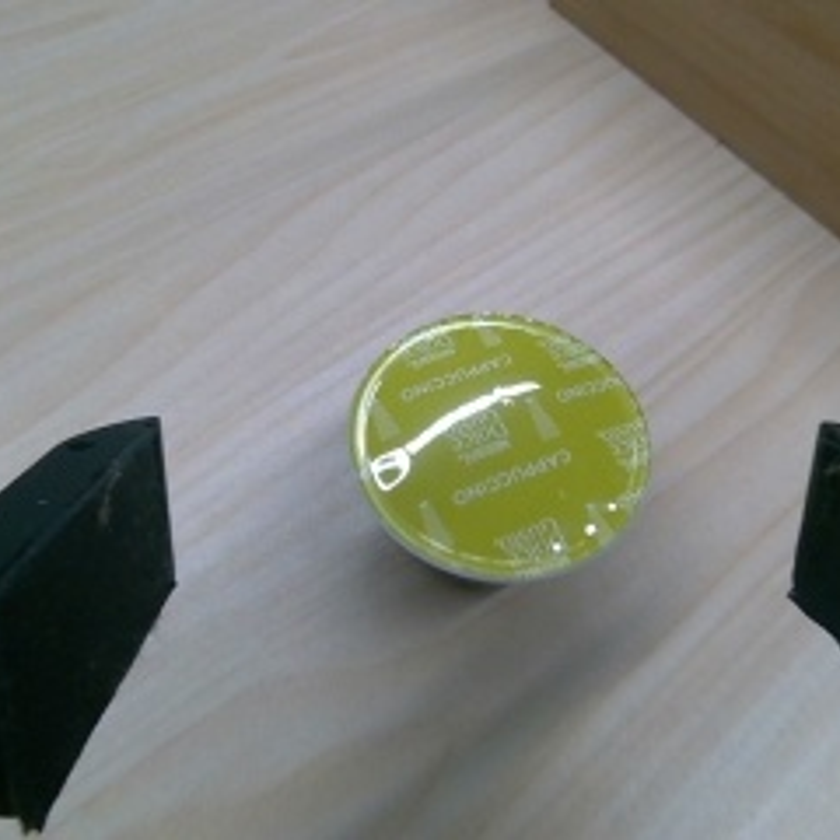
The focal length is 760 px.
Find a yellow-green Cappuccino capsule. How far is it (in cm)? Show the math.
Location: (495, 425)
Endpoints: (351, 449), (649, 449)
Span in the image = 649 - 351 = 298 px
Real span ≈ 5.2 cm
Distance = focal length × real span / span in the image = 760 × 5.2 / 298 = 13.3 cm
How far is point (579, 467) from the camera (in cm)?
13.0
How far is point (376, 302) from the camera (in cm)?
19.1
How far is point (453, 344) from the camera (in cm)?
14.0
